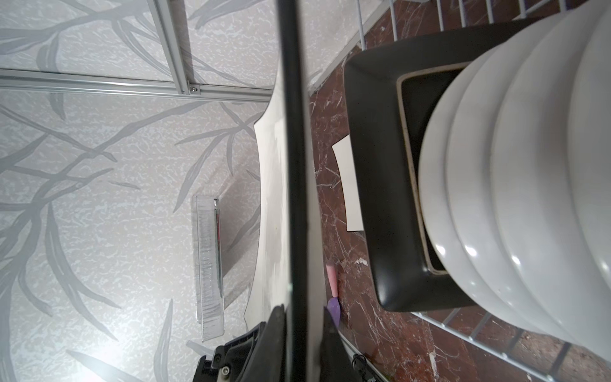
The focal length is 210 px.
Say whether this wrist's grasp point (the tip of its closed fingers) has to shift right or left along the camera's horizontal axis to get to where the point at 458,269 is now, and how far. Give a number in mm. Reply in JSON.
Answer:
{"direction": "right", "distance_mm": 108}

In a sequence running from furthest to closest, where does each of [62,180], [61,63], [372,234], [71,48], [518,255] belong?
1. [62,180]
2. [61,63]
3. [71,48]
4. [372,234]
5. [518,255]

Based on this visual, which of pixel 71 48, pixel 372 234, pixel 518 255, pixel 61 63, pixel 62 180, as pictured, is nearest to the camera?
pixel 518 255

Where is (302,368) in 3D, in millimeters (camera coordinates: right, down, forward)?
(1, 47, 61)

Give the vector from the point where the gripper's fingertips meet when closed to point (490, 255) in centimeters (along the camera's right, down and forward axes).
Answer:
(11.3, -1.6, 3.0)

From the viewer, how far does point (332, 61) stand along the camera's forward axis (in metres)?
0.601

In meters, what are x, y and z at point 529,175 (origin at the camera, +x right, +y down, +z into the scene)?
(0.112, -0.008, 0.104)

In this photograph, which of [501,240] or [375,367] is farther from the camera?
[375,367]

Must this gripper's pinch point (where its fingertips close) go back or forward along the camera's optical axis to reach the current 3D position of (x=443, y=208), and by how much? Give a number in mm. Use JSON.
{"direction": "forward", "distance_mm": 46}

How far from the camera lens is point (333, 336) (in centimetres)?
6.9

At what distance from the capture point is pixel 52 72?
0.531 meters

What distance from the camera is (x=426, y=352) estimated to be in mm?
378

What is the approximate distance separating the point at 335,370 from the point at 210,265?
1.958ft

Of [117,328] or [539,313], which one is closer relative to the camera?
[539,313]

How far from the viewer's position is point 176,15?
415 millimetres

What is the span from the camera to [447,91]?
152mm

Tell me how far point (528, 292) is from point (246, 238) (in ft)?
2.198

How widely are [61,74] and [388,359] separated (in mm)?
1006

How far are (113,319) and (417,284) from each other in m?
0.767

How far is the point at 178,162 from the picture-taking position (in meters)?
0.648

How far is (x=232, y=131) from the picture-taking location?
2.316 ft

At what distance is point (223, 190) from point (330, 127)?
1.246 feet

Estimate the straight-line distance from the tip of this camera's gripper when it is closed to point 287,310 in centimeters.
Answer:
2.3

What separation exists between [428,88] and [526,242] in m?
0.108

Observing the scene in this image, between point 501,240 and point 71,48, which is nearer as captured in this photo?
point 501,240

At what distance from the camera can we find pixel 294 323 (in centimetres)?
7.1

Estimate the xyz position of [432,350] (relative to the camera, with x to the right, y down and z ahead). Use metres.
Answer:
(0.231, 0.251, 0.366)
